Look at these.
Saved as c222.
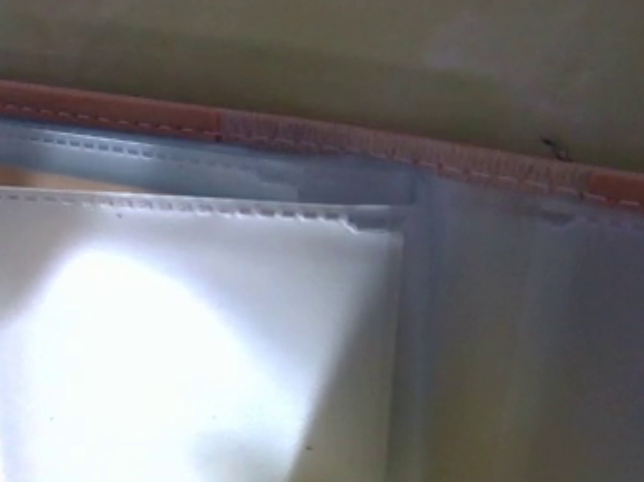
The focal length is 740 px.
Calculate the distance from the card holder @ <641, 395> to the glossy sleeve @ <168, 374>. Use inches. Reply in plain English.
2.3 inches or so.

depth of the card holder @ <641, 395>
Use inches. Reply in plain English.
Around 3.2 inches.

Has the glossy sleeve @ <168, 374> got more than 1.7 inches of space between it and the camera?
yes

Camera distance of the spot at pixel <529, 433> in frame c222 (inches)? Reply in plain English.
Maybe 3.4 inches.

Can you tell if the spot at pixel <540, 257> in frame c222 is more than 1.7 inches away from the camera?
yes

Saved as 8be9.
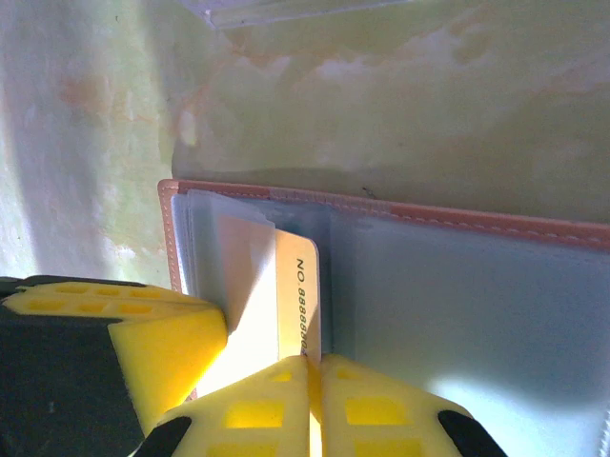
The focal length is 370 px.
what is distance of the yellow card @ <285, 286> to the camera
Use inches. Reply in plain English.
Maybe 4.1 inches.

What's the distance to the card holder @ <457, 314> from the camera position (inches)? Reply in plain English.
About 3.4 inches.

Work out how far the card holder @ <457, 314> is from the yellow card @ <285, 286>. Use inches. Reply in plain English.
They're about 1.8 inches apart.

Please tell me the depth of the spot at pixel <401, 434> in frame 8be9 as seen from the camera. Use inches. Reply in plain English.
Roughly 2.3 inches from the viewpoint.

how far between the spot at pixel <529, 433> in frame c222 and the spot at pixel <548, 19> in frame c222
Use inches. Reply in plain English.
1.8 inches or so.

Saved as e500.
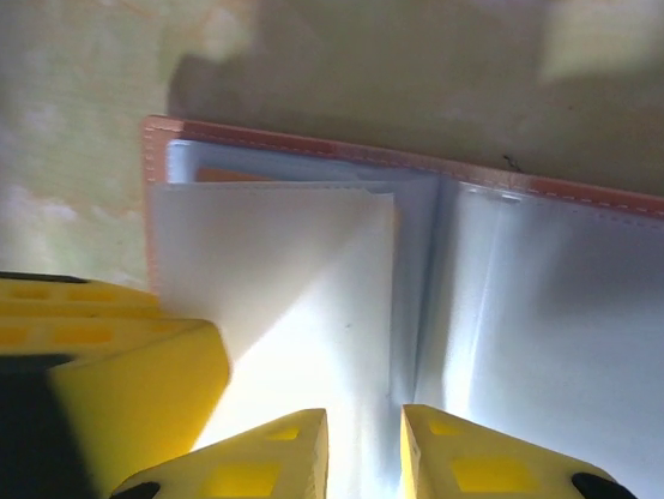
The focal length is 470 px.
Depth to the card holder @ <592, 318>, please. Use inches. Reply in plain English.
Its depth is about 3.3 inches.

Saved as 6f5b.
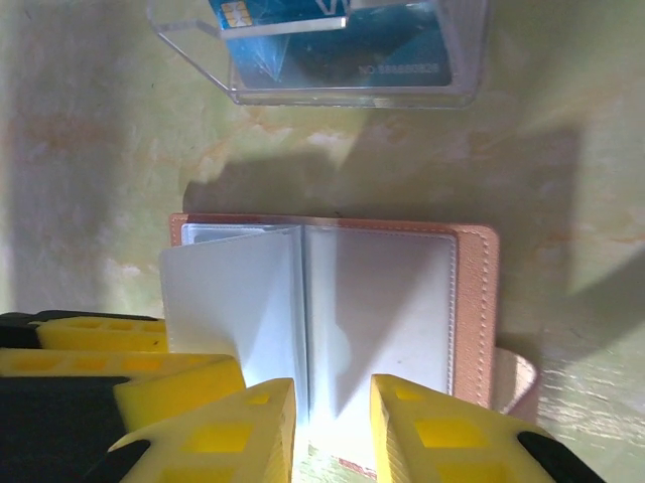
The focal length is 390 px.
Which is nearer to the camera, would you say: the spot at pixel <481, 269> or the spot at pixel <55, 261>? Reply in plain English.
It's the spot at pixel <481, 269>.

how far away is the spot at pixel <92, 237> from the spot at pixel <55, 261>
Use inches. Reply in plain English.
Straight line: 2.1 inches.

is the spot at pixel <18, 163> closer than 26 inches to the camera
yes

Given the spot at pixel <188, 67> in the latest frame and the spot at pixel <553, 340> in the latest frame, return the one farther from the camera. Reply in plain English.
The spot at pixel <188, 67> in the latest frame.

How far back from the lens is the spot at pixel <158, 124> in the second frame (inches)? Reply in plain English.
The camera is 5.7 inches from the spot at pixel <158, 124> in the second frame.

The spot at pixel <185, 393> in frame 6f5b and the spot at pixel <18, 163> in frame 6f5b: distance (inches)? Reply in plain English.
The distance is about 11.5 inches.

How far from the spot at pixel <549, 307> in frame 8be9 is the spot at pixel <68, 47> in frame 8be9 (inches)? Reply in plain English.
Straight line: 8.7 inches.

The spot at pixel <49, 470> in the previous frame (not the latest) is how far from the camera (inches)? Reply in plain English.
2.8 inches.

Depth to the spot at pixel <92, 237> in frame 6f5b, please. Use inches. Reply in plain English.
Maybe 10.0 inches.

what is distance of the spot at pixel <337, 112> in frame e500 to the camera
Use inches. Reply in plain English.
I'd estimate 4.3 inches.

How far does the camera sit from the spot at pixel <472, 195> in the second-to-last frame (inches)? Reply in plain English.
Roughly 3.5 inches from the viewpoint.

